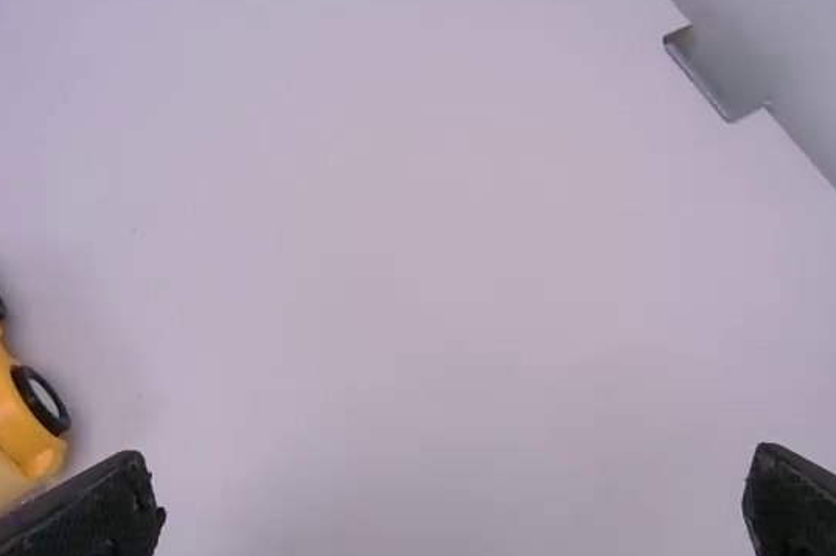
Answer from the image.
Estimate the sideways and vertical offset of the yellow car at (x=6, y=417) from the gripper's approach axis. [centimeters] Left: 13.4 cm and down: 5.0 cm
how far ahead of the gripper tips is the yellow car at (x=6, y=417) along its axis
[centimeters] About 7.3 cm
